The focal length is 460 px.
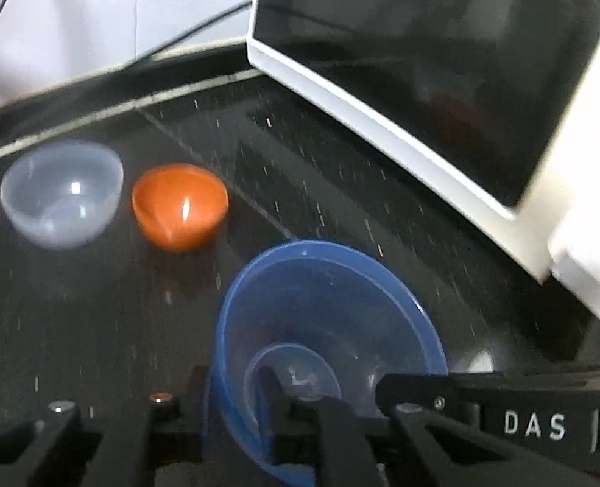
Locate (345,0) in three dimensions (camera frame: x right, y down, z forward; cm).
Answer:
(4.5, -20.9, 35.3)

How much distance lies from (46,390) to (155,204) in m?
0.15

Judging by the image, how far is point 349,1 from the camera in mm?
351

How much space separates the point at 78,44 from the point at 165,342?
0.970ft

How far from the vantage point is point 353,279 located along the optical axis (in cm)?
18.6

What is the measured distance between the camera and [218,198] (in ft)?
1.02

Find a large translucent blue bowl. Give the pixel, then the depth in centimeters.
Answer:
(324, 316), 19.1 centimeters

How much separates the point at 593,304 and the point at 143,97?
46.5cm

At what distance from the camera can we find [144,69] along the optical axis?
0.42m

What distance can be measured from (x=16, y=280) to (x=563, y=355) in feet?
1.36

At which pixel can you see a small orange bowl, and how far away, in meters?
(180, 207), 0.323 meters

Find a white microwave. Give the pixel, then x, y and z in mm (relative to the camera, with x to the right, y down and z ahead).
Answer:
(440, 79), at (110, -125, 322)

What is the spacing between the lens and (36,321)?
24.4 cm

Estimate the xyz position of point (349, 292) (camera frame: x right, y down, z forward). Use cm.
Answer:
(2.1, 2.0, 18.8)

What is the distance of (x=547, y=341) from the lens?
32.8 cm

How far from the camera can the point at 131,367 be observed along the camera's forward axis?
242 millimetres

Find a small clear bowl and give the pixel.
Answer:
(63,195)

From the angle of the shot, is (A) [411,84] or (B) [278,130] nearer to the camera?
(A) [411,84]

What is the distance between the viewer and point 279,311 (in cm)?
18.4

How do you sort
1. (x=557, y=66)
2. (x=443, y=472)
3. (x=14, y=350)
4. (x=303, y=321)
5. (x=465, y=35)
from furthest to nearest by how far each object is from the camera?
1. (x=465, y=35)
2. (x=557, y=66)
3. (x=14, y=350)
4. (x=303, y=321)
5. (x=443, y=472)

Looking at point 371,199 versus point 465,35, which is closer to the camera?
point 465,35
